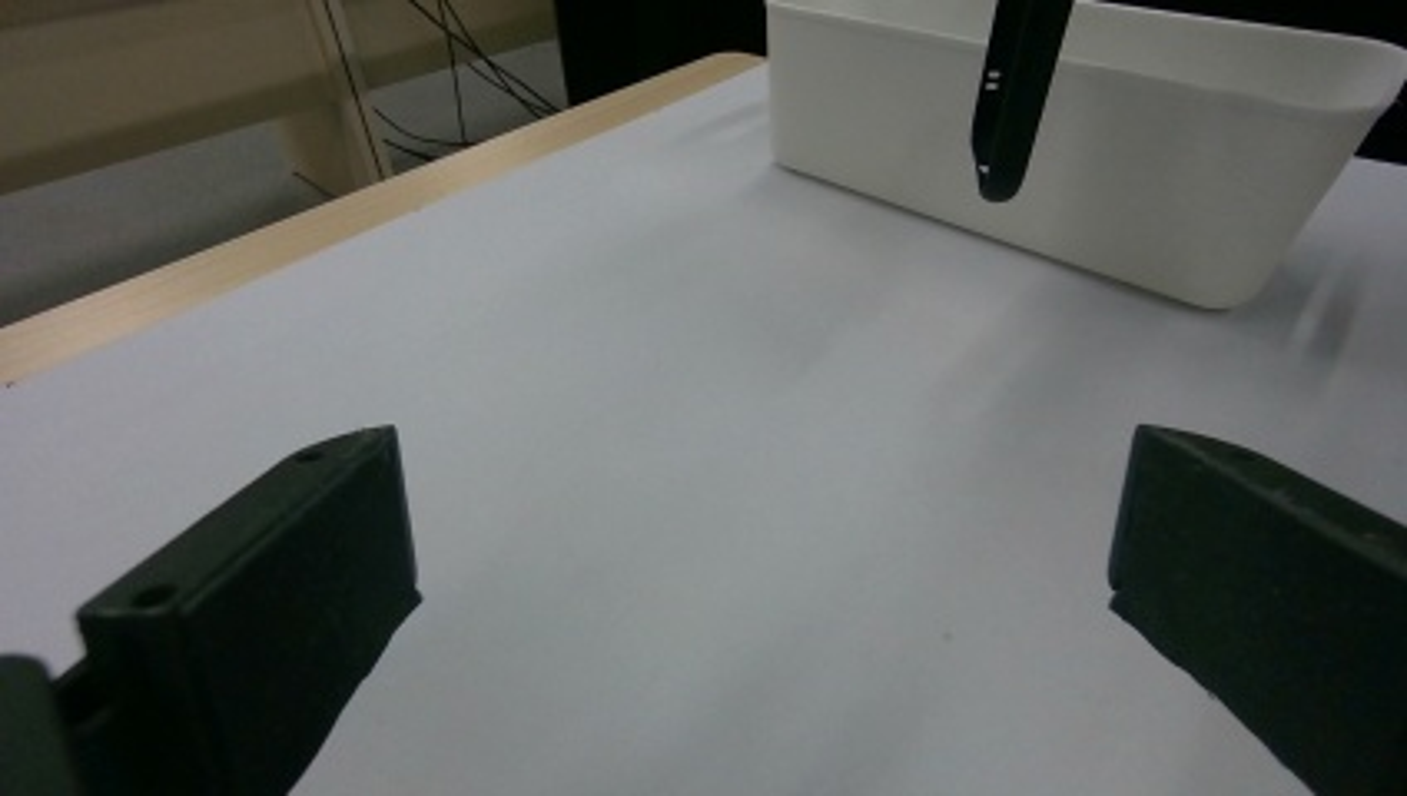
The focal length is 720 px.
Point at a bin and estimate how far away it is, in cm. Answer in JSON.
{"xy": [1166, 184], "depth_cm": 30.5}
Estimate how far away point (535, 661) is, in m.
0.207
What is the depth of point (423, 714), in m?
0.194
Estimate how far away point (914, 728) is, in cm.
19.2
